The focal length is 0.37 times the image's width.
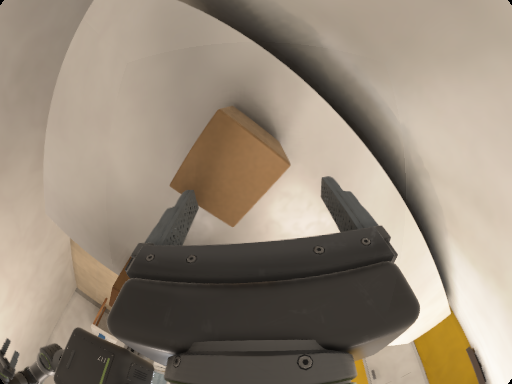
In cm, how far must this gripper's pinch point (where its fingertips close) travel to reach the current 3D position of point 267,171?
2.2

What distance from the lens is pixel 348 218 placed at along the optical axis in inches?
4.11

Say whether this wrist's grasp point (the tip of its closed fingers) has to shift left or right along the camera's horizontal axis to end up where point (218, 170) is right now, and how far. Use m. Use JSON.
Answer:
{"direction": "left", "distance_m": 0.035}

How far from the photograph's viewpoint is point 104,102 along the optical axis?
211mm

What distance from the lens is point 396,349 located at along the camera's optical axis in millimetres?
1724

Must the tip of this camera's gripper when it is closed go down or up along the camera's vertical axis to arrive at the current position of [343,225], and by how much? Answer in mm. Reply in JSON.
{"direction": "down", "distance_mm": 21}

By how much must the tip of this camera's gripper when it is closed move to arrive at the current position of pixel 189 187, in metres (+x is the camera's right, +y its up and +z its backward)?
(-0.066, 0.005, -0.012)

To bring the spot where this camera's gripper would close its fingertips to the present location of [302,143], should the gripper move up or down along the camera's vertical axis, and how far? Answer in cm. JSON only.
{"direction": "up", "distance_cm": 6.7}

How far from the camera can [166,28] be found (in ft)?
0.56

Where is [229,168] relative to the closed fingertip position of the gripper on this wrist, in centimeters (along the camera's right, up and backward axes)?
(-2.5, 2.2, -0.3)

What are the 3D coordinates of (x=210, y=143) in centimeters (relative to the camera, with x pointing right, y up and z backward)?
(-3.9, 4.1, -15.7)

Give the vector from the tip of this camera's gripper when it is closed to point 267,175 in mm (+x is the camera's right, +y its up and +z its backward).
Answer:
(9, 16, -7)

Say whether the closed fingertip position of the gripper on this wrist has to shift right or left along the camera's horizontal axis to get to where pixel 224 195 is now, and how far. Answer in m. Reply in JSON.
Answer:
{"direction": "left", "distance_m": 0.032}

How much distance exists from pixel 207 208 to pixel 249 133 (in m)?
0.09

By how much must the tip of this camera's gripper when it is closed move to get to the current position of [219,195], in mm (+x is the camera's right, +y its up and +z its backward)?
(-37, -2, -16)

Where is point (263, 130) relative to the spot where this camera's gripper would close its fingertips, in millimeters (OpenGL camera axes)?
(8, 77, -62)

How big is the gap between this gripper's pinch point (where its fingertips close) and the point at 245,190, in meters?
0.02

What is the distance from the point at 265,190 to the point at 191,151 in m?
0.08

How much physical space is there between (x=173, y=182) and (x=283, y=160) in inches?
4.18

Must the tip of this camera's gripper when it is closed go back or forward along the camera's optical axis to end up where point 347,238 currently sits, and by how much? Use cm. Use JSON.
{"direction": "back", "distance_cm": 9.3}
